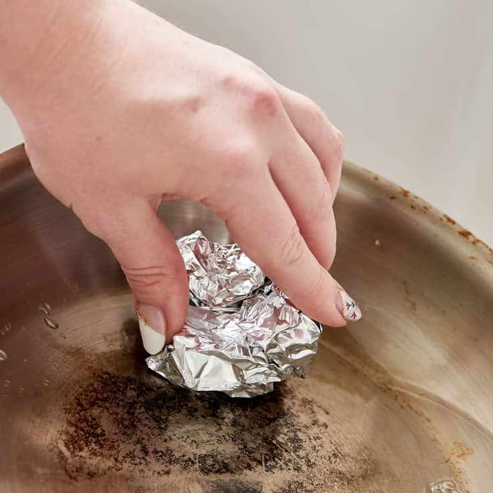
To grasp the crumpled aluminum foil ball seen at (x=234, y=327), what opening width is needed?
6.5 cm

